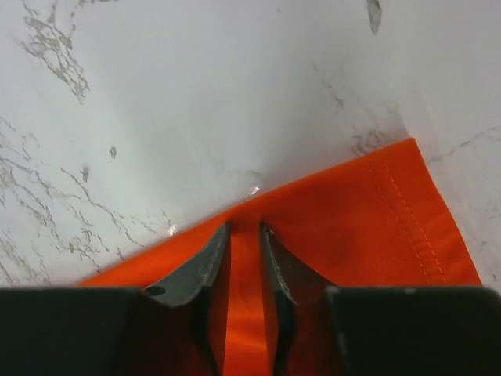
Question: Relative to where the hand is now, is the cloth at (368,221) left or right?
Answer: Right

